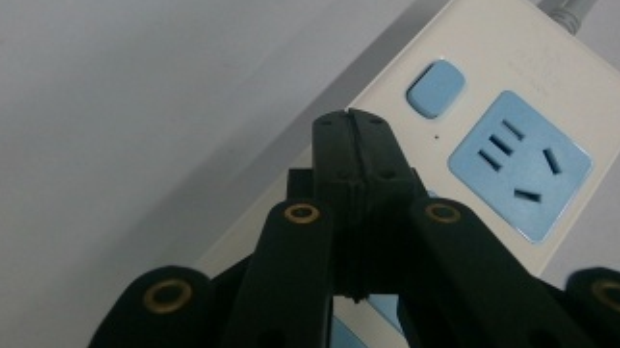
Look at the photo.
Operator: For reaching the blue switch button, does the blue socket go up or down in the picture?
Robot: Up
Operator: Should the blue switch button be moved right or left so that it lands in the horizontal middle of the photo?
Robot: Left
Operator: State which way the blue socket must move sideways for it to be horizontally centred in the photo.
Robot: Left
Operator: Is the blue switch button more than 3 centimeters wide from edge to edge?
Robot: Nope
